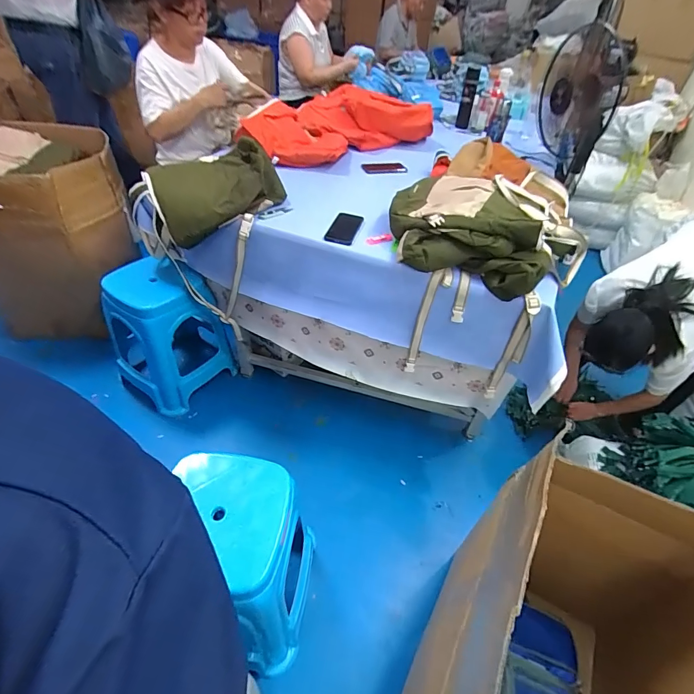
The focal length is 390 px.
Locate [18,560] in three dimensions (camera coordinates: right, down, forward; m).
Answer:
(-0.098, 0.063, 0.117)

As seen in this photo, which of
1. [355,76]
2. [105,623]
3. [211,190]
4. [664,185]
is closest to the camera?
[105,623]

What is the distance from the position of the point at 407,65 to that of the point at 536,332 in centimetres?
185.1

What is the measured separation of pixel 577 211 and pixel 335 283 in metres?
1.95

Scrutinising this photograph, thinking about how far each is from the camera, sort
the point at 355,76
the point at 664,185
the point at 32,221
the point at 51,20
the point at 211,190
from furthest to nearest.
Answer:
the point at 664,185 → the point at 355,76 → the point at 51,20 → the point at 32,221 → the point at 211,190

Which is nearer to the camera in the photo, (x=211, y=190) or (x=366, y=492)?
(x=211, y=190)

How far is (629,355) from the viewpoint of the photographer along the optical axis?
1066mm

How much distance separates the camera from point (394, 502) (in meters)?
1.29

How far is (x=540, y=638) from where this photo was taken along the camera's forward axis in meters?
0.91

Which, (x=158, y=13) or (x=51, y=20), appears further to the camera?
(x=51, y=20)

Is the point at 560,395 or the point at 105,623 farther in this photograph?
the point at 560,395

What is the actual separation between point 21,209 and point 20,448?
4.855 ft

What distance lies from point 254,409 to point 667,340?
1.32m

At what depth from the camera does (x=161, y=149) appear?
4.660 feet

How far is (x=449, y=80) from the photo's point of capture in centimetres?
201.4

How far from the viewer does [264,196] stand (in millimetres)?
1085

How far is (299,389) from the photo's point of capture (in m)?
1.51

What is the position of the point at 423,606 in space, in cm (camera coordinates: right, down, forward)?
(21.2, 72.4, 109.7)

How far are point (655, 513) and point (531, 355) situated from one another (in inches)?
16.08

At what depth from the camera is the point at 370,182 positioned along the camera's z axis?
1.39 meters

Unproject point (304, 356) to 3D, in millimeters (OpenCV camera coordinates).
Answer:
(-141, 30, 1297)

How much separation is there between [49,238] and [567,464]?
158.6 centimetres

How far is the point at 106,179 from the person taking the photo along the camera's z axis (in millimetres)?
1374
